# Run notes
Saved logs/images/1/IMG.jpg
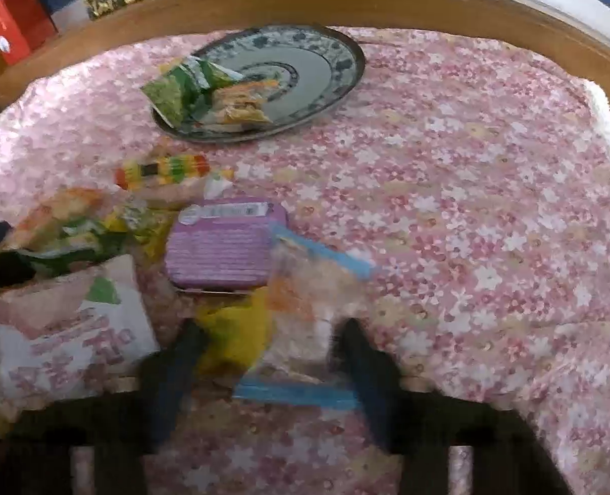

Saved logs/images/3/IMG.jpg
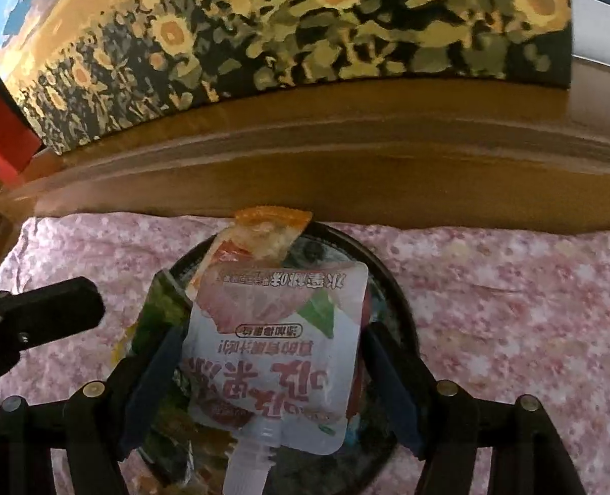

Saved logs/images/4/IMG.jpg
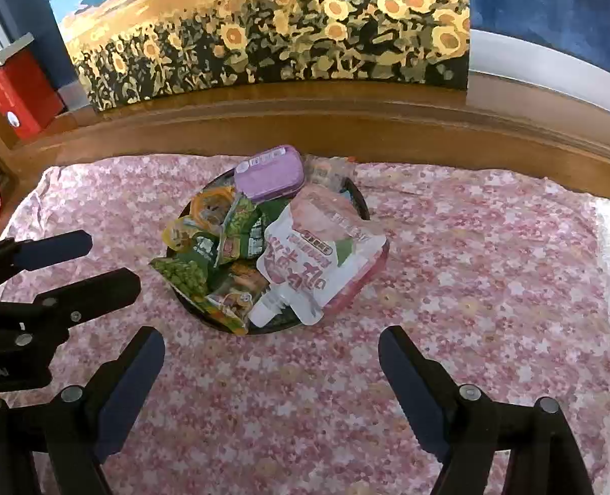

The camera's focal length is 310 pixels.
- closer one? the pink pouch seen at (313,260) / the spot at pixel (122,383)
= spot at pixel (122,383)
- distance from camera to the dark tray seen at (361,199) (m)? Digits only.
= 0.250
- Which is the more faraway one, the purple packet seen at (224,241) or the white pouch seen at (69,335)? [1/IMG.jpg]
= purple packet
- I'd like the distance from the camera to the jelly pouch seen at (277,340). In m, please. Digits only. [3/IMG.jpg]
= 0.100
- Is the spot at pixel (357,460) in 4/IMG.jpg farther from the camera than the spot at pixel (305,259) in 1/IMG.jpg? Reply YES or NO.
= YES
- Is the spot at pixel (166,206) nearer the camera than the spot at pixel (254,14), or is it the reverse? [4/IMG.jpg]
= spot at pixel (254,14)
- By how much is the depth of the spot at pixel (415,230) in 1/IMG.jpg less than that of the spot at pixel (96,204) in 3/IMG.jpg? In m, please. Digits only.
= 0.113
